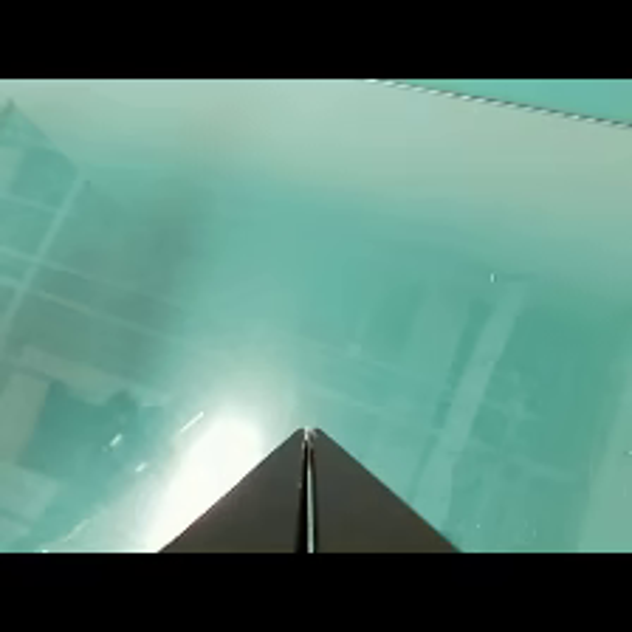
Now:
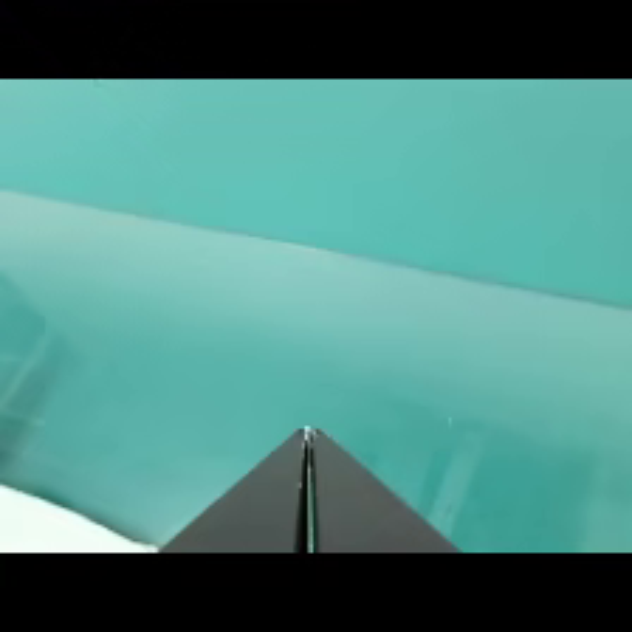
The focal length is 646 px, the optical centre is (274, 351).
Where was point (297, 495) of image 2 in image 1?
on the gripper
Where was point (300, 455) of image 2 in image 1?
on the gripper
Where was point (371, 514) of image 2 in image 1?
on the gripper
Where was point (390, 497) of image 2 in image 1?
on the gripper
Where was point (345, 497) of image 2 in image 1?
on the gripper
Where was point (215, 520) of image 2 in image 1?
on the gripper
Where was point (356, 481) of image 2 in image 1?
on the gripper
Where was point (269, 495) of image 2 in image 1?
on the gripper
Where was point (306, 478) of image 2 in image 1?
on the gripper
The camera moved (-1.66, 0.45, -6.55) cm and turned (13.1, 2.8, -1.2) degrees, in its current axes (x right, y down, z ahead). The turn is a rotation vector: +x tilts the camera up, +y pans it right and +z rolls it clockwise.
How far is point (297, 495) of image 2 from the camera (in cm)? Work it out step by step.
Match in image 1: it moves with the camera, so can't triangulate
Depth ~ 12.7 cm
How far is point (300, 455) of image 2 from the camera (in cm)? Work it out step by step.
Match in image 1: it moves with the camera, so can't triangulate
Depth ~ 14.8 cm
